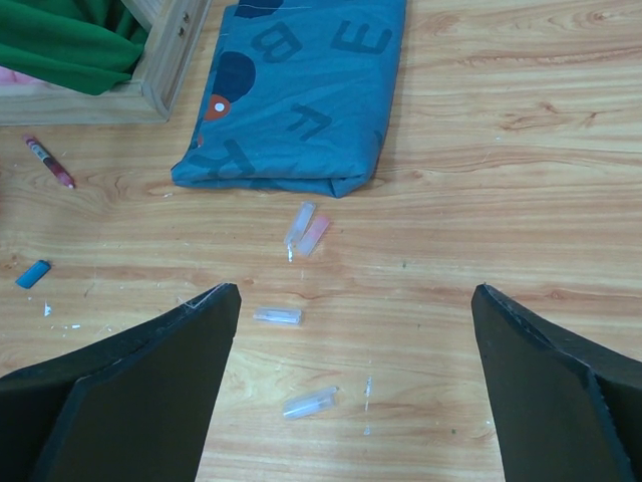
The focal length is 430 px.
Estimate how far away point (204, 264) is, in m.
0.409
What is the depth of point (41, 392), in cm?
6.1
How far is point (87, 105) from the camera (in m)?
0.478
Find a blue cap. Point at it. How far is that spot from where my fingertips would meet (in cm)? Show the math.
Where the fingertips would meet: at (355, 295), depth: about 14.9 cm
Blue cap: at (32, 272), depth: about 43.2 cm
Forward = object depth - fingertip depth = 43.2 - 14.9 = 28.3 cm
Right of the fingertips: about -33.7 cm
Down from the fingertips: about 1.5 cm
Total distance = sqrt(forward^2 + right^2 + down^2) = sqrt(28.3^2 + (-33.7)^2 + 1.5^2) = 44.0 cm
